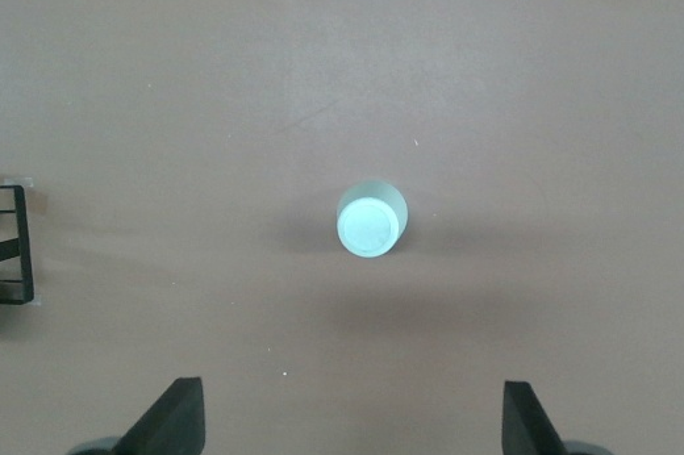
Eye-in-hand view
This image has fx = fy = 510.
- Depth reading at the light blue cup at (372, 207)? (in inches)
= 18.0
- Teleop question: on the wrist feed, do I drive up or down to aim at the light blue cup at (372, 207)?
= up
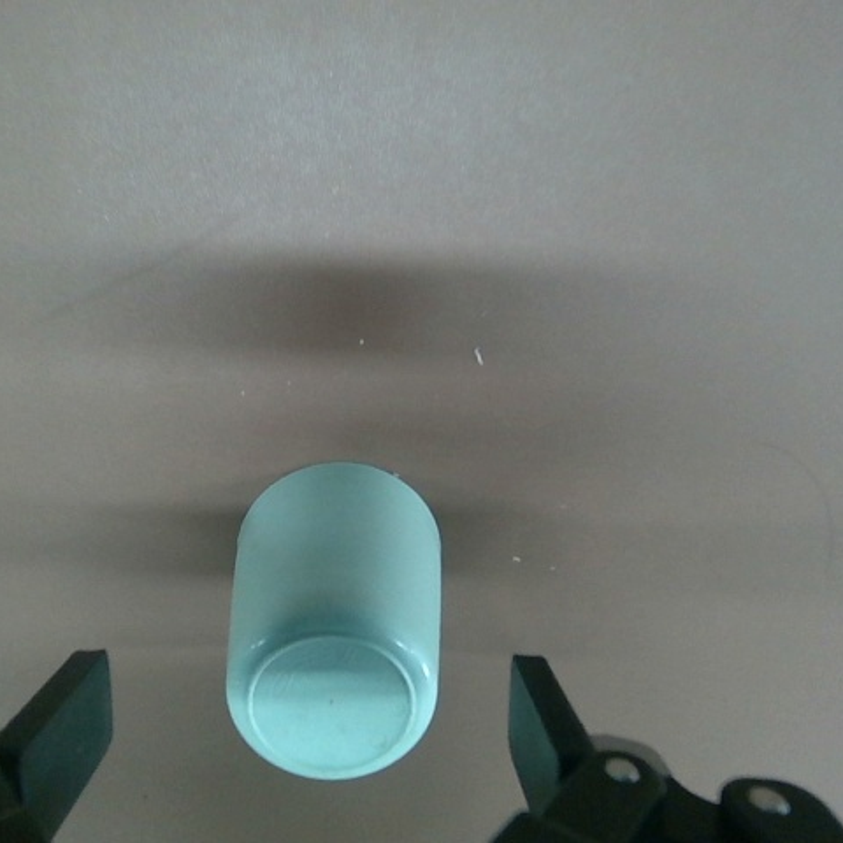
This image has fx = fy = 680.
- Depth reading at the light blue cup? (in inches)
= 7.1
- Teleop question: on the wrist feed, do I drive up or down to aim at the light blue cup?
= up
